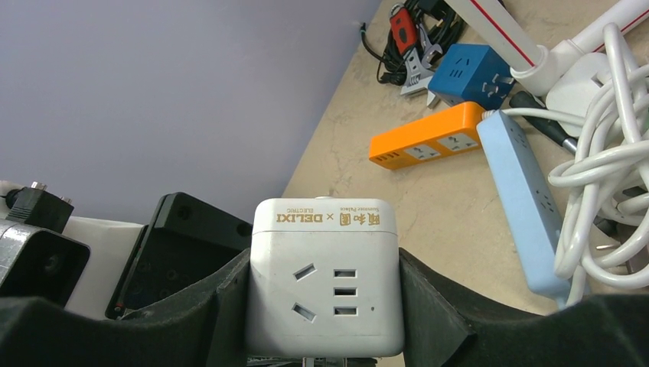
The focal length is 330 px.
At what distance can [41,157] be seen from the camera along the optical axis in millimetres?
579

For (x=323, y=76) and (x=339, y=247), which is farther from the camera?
(x=323, y=76)

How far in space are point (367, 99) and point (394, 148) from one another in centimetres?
21.0

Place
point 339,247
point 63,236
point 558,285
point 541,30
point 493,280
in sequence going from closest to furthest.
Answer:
point 339,247, point 63,236, point 558,285, point 493,280, point 541,30

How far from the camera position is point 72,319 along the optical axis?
0.033 m

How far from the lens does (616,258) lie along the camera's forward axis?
0.586 feet

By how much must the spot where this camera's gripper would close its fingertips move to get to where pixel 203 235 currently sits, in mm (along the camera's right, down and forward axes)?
(-67, 0, 31)

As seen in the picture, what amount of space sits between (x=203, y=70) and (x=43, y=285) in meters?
0.576

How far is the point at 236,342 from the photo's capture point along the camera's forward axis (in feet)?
0.252

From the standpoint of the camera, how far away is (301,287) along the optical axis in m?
0.106

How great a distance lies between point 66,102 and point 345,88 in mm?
505

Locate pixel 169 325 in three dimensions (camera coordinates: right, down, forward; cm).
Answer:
(-2.2, 1.9, 4.5)

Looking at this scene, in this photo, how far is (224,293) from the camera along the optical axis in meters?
0.084

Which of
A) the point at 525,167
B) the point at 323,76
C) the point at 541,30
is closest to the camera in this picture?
the point at 525,167

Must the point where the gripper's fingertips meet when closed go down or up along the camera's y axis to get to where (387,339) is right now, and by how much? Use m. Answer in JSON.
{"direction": "down", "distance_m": 0.020}

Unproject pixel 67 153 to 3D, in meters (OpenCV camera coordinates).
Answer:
(-0.474, -0.062, 0.592)

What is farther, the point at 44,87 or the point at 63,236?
the point at 44,87

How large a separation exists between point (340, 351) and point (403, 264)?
33 mm

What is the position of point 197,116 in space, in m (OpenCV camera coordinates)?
(-0.264, -0.141, 0.655)

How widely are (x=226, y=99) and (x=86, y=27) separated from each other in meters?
0.247

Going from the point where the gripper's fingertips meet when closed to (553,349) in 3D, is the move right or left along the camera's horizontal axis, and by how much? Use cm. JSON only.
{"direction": "right", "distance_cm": 2.6}

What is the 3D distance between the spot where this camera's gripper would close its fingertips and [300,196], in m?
0.540

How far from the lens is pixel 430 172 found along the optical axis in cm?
41.9

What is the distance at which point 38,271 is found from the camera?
5.30 inches

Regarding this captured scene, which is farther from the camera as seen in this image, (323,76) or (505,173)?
(323,76)

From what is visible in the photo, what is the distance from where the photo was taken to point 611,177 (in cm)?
19.5

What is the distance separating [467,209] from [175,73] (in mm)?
562
